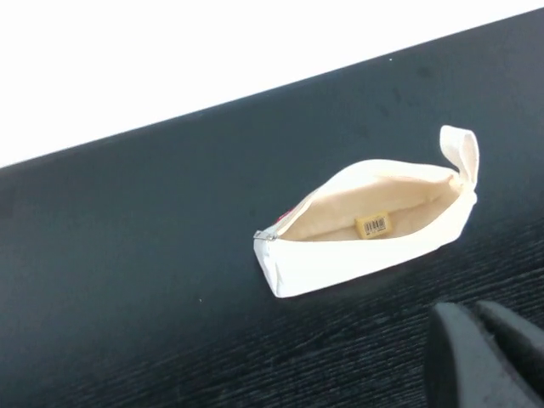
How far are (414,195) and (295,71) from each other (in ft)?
0.750

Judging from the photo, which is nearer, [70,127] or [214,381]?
[214,381]

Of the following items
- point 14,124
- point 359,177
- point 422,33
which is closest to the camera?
point 359,177

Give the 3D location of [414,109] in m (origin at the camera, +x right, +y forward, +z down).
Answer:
(0.168, 0.596, -0.118)

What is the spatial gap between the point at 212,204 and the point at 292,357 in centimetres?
18.0

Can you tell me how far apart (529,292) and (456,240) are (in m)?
0.084

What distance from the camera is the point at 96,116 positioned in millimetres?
572

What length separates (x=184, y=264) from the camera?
0.527m

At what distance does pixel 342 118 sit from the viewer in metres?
0.591

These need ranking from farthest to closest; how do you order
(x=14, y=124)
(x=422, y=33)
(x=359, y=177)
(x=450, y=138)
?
(x=422, y=33), (x=14, y=124), (x=359, y=177), (x=450, y=138)

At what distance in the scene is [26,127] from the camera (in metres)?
0.550

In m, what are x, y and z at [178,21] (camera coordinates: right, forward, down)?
(-0.087, 0.503, -0.184)

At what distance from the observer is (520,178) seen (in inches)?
22.03

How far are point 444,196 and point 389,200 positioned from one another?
0.182 ft

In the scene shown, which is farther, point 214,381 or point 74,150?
point 74,150

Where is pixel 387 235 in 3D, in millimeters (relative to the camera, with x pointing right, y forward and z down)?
(116, 503, 25)

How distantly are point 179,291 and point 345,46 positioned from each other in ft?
1.128

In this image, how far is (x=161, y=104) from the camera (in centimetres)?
59.2

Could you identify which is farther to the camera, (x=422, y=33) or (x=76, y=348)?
(x=422, y=33)

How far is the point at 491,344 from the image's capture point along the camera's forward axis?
0.091m

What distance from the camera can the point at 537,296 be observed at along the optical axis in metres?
0.509

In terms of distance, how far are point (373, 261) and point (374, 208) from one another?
0.249 feet

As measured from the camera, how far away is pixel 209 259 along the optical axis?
52.8 cm
